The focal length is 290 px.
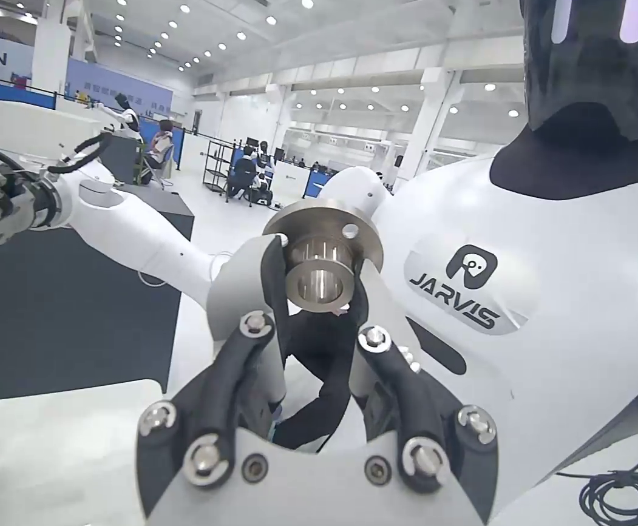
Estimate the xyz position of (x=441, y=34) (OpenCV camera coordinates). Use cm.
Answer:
(207.9, -390.0, 480.4)

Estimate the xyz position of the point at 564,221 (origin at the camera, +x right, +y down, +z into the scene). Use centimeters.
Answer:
(18.0, -3.0, 20.6)

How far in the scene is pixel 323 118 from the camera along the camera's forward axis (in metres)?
6.913

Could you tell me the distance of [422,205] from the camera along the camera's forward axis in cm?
28.5

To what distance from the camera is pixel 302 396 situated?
5.315ft

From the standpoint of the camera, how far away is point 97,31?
5.916 m

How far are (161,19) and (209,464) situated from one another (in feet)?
27.459

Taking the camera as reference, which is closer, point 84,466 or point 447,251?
point 447,251

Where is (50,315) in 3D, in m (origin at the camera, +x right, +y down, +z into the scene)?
(-0.926, 0.179, 0.941)

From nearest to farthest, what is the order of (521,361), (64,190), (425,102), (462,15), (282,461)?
(282,461) → (521,361) → (64,190) → (462,15) → (425,102)

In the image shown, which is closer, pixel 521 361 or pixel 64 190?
pixel 521 361

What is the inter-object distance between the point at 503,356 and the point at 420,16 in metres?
6.104

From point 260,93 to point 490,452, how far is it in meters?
7.727

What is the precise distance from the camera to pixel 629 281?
0.175m

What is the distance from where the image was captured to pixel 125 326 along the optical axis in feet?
3.632

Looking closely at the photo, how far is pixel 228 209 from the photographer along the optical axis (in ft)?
16.093

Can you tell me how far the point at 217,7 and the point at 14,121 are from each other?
6839 mm

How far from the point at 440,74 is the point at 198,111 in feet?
17.104

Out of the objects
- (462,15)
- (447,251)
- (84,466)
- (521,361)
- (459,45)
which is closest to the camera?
(521,361)

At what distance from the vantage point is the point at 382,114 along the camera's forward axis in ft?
21.286

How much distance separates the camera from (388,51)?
18.487 ft

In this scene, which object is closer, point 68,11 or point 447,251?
point 447,251

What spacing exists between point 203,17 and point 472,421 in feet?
26.939
